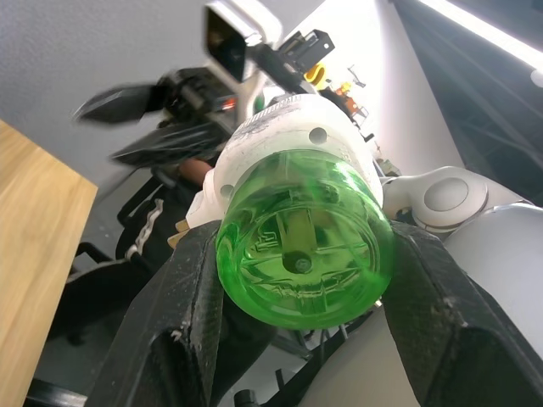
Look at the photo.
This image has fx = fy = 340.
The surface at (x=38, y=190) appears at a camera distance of 43.1 cm.
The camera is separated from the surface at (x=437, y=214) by 32.2 cm.
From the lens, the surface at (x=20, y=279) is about 32.8 cm away.
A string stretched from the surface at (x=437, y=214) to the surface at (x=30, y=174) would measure 48.9 cm.
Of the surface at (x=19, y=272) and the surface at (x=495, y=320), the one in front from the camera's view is the surface at (x=495, y=320).
